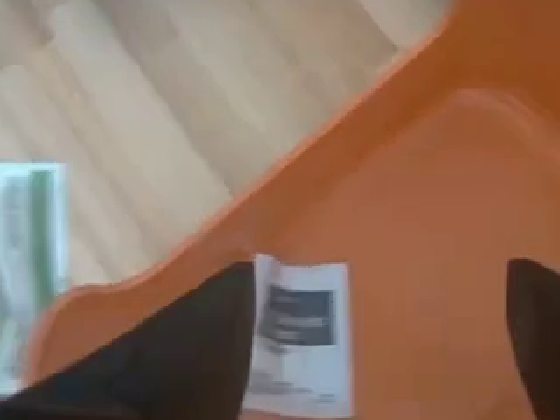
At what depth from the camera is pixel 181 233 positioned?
9.00 inches

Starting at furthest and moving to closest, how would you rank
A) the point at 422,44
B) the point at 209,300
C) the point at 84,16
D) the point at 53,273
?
the point at 84,16, the point at 53,273, the point at 422,44, the point at 209,300

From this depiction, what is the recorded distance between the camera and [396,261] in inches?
8.54

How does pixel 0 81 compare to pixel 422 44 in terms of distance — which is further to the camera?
pixel 0 81

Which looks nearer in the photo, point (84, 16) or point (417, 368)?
point (417, 368)

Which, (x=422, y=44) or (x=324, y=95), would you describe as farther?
(x=324, y=95)

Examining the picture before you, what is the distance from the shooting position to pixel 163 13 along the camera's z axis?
24.7cm

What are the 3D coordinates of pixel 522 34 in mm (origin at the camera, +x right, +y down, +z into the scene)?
(83, -60, 185)

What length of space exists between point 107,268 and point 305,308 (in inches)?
3.11

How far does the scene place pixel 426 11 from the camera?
0.24 meters

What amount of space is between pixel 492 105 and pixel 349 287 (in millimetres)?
93

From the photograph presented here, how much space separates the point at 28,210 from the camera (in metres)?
0.23

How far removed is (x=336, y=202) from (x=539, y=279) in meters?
0.13

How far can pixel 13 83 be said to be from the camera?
24.6 cm

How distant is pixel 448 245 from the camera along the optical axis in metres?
0.22

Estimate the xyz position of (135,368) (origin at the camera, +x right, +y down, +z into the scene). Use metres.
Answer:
(-0.016, 0.018, 0.066)

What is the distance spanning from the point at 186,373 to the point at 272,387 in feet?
0.48

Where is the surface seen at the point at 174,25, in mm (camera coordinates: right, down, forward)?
(-45, -80, 246)

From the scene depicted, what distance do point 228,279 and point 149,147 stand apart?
15.4cm

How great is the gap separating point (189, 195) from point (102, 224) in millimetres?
36

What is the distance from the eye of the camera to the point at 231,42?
9.53 inches

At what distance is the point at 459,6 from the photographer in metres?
0.17

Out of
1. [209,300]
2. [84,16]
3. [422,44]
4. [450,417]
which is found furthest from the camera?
[84,16]
